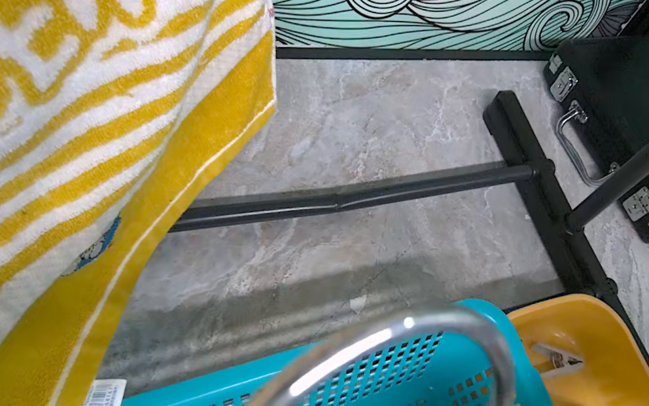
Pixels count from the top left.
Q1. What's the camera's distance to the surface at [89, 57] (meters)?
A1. 0.189 m

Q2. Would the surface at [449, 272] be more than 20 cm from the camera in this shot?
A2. yes

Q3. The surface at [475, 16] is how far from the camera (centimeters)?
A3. 63.4 cm

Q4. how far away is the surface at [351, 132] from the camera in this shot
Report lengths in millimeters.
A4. 530 mm

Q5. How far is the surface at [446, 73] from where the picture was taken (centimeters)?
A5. 61.3 cm

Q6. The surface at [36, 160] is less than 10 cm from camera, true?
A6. no

